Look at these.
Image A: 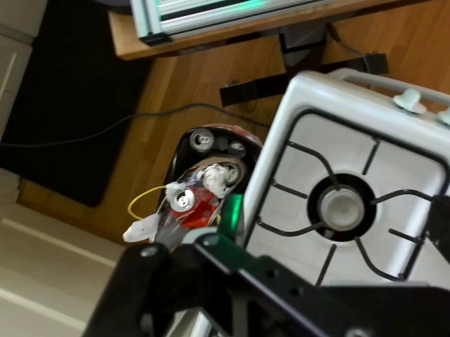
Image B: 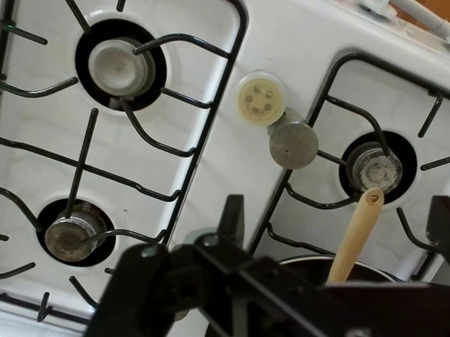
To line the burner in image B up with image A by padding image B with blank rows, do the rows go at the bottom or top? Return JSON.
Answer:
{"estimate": "top"}
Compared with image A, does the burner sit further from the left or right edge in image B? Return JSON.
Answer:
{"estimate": "right"}
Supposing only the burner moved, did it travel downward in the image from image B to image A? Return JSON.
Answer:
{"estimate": "yes"}
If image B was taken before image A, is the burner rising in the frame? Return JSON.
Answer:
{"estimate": "no"}
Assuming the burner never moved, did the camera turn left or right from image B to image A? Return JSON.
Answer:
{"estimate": "left"}
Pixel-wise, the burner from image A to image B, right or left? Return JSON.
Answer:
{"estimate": "left"}
